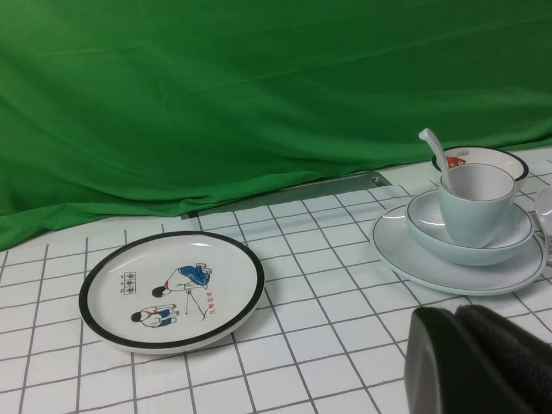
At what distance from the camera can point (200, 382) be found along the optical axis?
1.479ft

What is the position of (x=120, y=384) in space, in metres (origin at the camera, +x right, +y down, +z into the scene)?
(-0.137, 0.157, 0.451)

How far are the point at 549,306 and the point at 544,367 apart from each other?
491 mm

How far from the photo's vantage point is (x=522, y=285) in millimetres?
526

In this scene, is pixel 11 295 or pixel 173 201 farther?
pixel 173 201

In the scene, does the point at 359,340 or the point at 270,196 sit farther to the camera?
the point at 270,196

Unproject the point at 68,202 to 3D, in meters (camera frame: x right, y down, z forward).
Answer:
(-0.281, -0.006, 0.690)

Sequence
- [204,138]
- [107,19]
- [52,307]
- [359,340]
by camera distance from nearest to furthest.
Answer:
[359,340] → [52,307] → [107,19] → [204,138]

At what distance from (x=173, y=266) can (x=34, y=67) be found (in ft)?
0.937

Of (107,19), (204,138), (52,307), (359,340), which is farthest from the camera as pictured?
(204,138)

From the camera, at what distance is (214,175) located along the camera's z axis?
2.368ft

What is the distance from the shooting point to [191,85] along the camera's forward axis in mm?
656

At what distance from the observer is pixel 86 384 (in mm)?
452

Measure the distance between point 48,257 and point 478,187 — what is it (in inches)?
20.06

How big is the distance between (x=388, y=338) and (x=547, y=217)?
0.965ft

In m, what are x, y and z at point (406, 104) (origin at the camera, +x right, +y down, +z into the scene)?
(0.186, -0.146, 0.757)

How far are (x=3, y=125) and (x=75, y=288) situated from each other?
8.94 inches

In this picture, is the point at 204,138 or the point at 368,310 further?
the point at 204,138

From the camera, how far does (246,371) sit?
46.0 centimetres

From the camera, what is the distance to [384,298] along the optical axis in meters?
0.540

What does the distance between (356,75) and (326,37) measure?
0.070 m

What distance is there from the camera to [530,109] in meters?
0.822

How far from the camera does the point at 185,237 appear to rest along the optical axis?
0.614 metres
